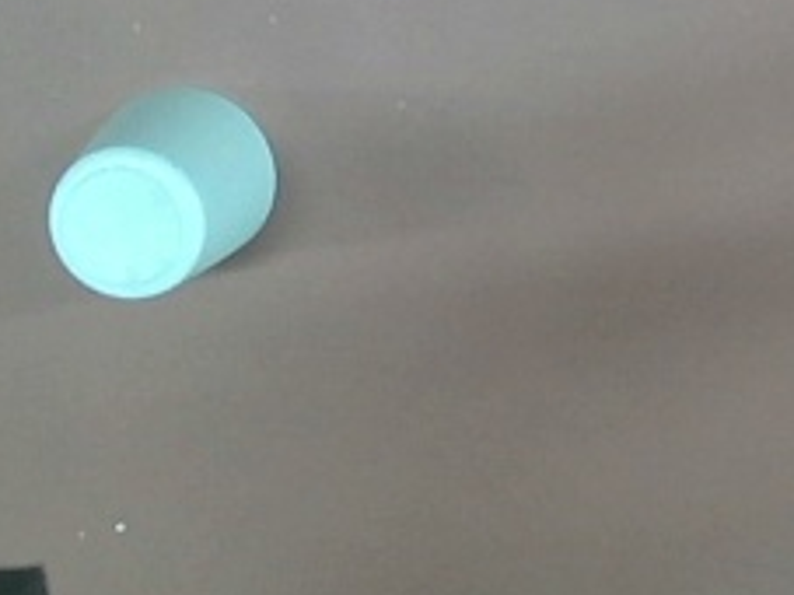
<question>Am I right that the mint cup is wider than 0.1 m? Write 1 for yes and 0 for no.</question>
<answer>0</answer>
<question>The mint cup — depth? Answer in a sentence.</question>
<answer>In this image, the depth of the mint cup is roughly 0.478 m.</answer>
